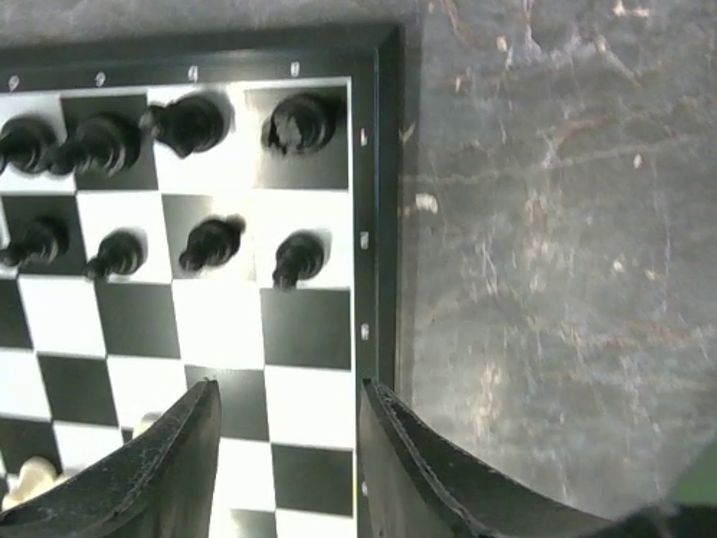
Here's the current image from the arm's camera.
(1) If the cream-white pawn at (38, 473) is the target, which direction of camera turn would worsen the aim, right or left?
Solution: right
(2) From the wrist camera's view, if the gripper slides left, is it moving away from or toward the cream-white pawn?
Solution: toward
